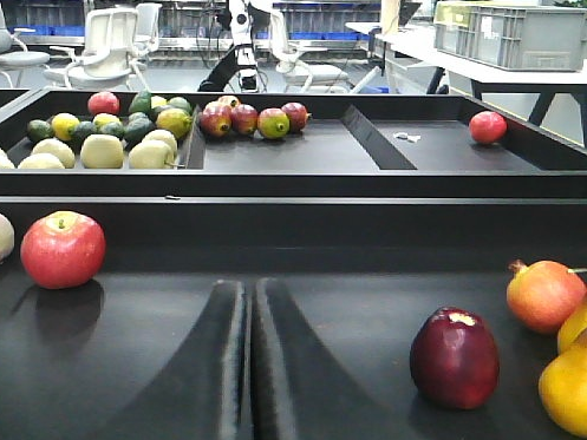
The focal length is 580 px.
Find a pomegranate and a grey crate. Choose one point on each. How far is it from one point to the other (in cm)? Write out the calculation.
Pomegranate: pixel (545, 294), depth ≈ 62.4 cm
Grey crate: pixel (513, 31), depth ≈ 213.4 cm
Difference across the image ≈ 93.5 cm
Depth difference = 213.4 − 62.4 = 151.0 cm
Total distance = √(difference across the image² + depth difference²) = √(93.5² + 151.0²) = 177.6 cm
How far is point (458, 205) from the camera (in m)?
0.847
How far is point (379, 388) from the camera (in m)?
0.560
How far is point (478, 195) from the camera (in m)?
0.972
